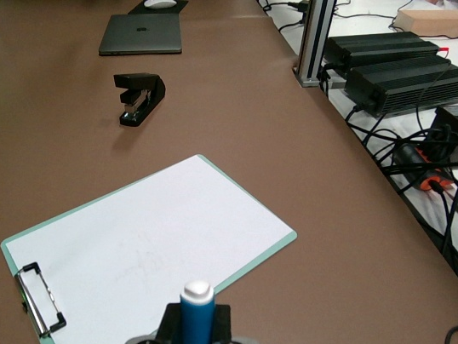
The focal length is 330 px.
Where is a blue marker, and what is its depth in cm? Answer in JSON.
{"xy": [197, 295], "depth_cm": 14.1}
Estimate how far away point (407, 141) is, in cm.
50.4
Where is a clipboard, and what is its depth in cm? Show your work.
Position in the image: (118, 257)
Endpoints: (36, 308), (265, 207)
Span in pixels = √((265 − 36)² + (308 − 207)²) = 250 px
True span ≈ 30.1 cm
Distance from the camera = focal length × true span / span in pixels = 330 × 30.1 / 250 = 39.7 cm
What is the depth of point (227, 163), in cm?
53.4
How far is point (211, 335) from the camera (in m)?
0.141
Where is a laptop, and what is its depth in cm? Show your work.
Position in the image: (131, 34)
Endpoints: (104, 35), (180, 32)
Span in pixels = √((180 − 104)² + (35 − 32)²) = 76 px
True span ≈ 20.9 cm
Distance from the camera = focal length × true span / span in pixels = 330 × 20.9 / 76 = 90.7 cm
